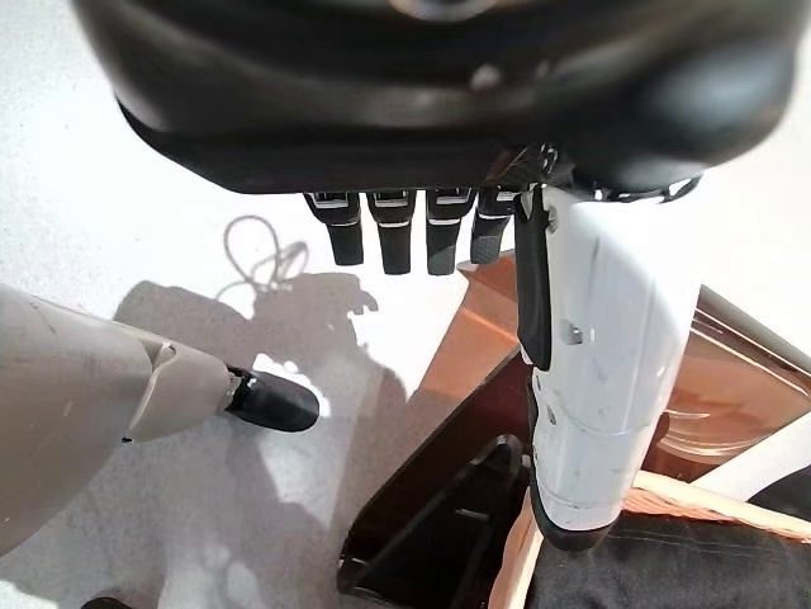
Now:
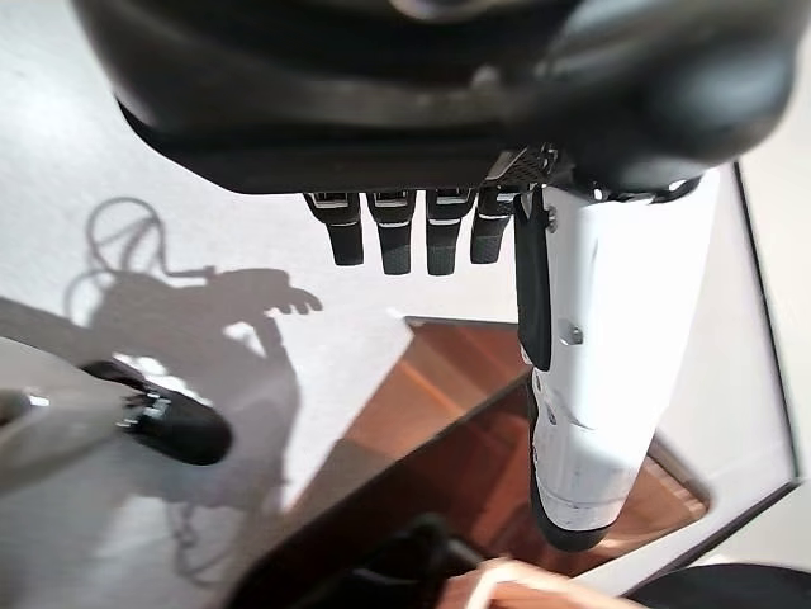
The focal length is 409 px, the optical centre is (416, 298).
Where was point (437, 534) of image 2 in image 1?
[511, 455]
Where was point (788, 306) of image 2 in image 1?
out of view
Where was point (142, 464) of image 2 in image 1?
[250, 438]
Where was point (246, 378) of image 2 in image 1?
[320, 350]
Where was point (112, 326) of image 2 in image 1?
[196, 325]
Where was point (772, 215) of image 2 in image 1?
out of view
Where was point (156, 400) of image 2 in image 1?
[246, 380]
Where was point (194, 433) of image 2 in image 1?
[285, 404]
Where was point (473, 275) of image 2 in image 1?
hidden
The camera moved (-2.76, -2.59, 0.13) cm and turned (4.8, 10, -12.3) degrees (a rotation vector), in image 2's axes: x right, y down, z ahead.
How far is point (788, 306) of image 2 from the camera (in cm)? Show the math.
Match in image 1: out of view, so can't triangulate
Depth by eye: about 152.2 cm
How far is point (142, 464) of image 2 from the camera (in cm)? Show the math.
Match in image 1: (250, 438)
Lens distortion: small
With the camera's turn undone = (250, 438) rotated by (-4.8, -10, 12.3) degrees = (118, 441)
Parallax in x = 118 - 142 = -24 px
Pixels from centre = 118 - 416 = -298 px
Depth = (focal length * move right - pixels from centre * move ahead) / parallax = (409 * (-2.76) - (-298) * 0.13) / (-24) = (-1128.84 - (-38.74)) / (-24) = -1090.1 / (-24) = 45.4 cm
